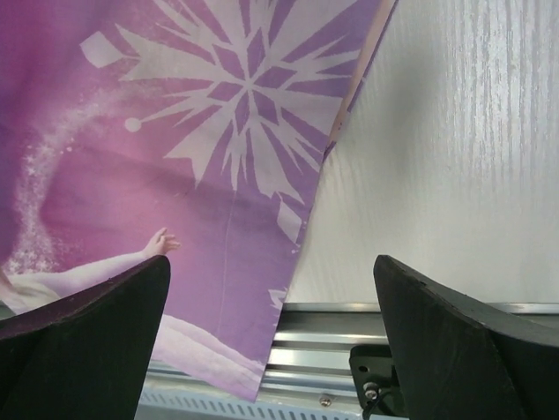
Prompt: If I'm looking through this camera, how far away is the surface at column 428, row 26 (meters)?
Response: 0.141m

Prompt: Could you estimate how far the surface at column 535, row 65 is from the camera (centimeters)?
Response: 14.1cm

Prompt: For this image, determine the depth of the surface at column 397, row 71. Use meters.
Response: 0.153m

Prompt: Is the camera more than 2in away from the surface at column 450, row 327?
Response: Yep

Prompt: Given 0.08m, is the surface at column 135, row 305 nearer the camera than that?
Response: Nope

